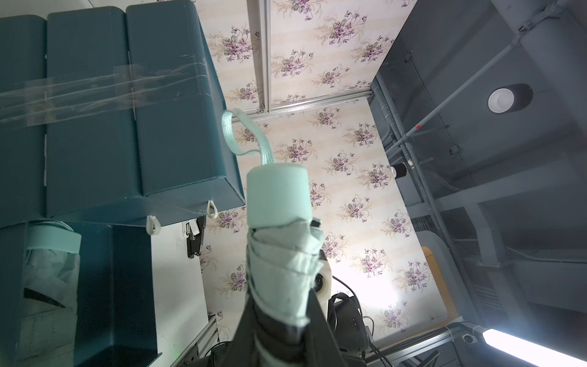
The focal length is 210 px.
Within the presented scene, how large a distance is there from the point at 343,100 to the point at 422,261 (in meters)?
0.831

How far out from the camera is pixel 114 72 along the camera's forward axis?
20.3 centimetres

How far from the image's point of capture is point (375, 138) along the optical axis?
107.7 cm

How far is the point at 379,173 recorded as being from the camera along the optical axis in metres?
1.039

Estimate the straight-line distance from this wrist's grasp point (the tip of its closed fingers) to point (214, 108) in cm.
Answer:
19.2

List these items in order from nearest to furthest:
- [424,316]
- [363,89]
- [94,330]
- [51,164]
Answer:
[51,164], [94,330], [424,316], [363,89]

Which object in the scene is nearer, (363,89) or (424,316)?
(424,316)

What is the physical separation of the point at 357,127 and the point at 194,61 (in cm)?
98.3

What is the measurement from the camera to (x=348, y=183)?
1.006 metres

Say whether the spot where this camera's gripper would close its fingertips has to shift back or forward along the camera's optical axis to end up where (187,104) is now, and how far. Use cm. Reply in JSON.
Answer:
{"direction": "forward", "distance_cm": 10.8}

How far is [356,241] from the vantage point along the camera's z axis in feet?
3.091

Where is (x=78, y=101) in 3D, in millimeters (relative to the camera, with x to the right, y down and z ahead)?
(-197, -70, 192)

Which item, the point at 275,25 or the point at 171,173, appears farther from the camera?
the point at 275,25

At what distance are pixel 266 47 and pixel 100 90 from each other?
0.598 metres

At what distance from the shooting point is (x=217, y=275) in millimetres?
812

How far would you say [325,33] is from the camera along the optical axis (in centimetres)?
74.1

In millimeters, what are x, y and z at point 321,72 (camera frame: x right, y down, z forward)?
(141, -446, 902)

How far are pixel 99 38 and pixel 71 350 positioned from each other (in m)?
0.301

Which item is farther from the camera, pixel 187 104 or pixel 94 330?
pixel 94 330

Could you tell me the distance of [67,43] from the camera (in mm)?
205

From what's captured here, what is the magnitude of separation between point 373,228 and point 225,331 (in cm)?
73.4

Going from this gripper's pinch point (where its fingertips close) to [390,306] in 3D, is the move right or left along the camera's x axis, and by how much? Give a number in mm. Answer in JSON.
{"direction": "right", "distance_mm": 436}

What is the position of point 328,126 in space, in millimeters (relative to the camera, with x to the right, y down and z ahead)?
(199, -262, 1056)

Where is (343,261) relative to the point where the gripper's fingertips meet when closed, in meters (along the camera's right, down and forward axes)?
(0.238, 0.281, 0.816)

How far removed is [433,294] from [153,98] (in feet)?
3.941

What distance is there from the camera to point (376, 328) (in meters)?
0.858

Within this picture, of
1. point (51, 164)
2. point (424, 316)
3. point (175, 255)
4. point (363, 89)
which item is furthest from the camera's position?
point (363, 89)
